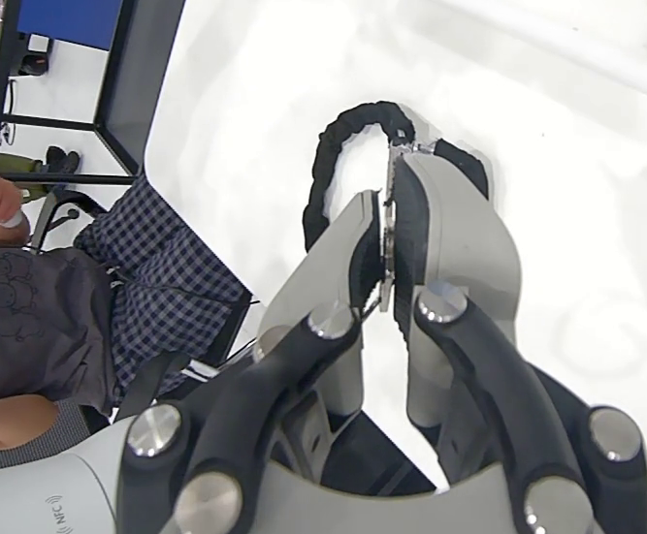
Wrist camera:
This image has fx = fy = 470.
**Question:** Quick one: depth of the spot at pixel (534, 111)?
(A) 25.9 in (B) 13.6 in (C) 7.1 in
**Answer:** B

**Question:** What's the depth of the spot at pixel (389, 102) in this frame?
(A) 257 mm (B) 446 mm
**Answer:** B

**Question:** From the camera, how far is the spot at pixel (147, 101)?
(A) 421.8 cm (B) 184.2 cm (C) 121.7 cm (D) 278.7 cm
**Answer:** C

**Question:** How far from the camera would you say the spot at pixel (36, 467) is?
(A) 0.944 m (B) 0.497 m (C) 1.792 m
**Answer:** B

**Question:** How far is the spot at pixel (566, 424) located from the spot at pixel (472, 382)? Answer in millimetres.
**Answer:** 16 mm.

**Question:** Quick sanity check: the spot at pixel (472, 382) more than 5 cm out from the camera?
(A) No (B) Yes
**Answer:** B

